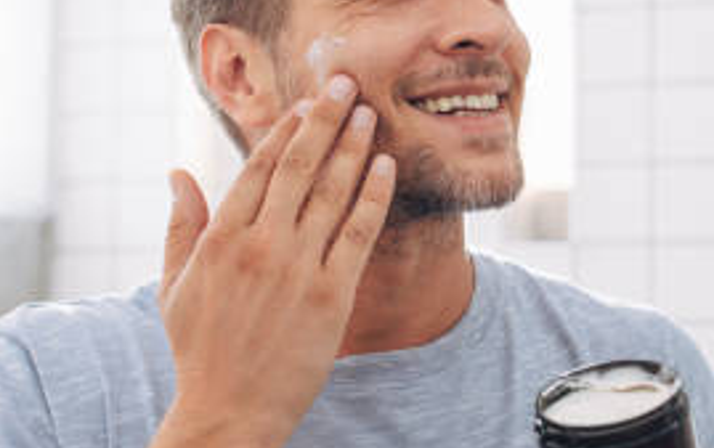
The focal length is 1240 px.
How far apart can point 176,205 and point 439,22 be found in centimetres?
27

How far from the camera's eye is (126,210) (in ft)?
8.68

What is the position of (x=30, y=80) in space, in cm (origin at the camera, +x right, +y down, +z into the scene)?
(-66, -29, 267)

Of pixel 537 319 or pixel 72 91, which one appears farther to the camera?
pixel 72 91

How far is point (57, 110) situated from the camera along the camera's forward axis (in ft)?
8.97

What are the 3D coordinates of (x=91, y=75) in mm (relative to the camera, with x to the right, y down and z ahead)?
(-548, -311, 2703)

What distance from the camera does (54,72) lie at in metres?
2.73

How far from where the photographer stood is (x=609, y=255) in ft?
7.33

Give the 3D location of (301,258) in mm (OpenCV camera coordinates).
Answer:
(-35, 22, 808)

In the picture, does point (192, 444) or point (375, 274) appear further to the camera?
point (375, 274)

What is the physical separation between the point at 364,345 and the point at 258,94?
0.24 m

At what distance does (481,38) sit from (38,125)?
1865mm

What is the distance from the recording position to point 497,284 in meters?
1.07

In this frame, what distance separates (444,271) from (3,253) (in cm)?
174

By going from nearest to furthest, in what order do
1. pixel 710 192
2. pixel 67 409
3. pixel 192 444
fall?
pixel 192 444
pixel 67 409
pixel 710 192

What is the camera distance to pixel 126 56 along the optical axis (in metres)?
2.67

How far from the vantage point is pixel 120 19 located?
2.68m

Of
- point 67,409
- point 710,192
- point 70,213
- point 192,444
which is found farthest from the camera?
point 70,213

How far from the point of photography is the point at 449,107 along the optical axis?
98cm

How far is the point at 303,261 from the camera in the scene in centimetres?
81

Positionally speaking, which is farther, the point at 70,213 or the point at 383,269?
the point at 70,213

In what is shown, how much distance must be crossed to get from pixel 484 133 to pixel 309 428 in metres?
0.26

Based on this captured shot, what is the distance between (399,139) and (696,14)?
1.37 metres
